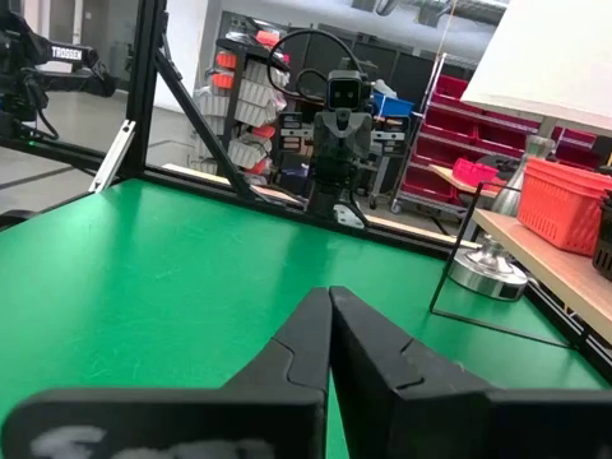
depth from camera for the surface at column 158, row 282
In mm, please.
434mm or so.

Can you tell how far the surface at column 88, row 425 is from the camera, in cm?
Approximately 3cm.

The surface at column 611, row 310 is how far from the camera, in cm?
I'd say 27cm.

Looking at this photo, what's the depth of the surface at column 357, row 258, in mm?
Somewhere near 666mm.

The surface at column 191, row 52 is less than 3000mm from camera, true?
no

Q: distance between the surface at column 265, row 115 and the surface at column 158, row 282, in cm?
That's roughly 265cm.

